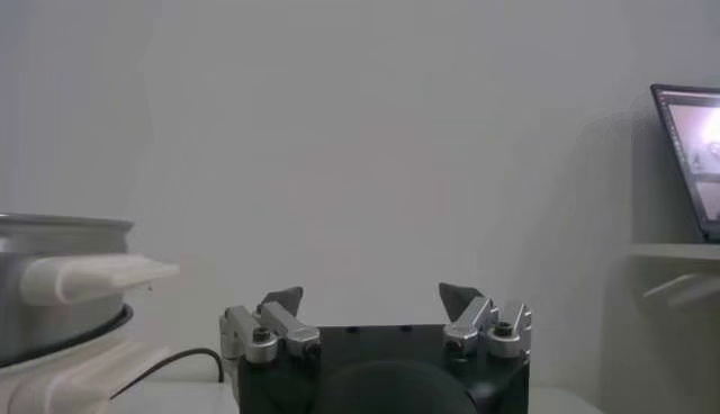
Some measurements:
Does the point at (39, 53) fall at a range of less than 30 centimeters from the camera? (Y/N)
N
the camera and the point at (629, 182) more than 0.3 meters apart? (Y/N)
Y
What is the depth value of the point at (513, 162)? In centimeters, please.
65.3
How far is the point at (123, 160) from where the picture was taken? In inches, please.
22.6
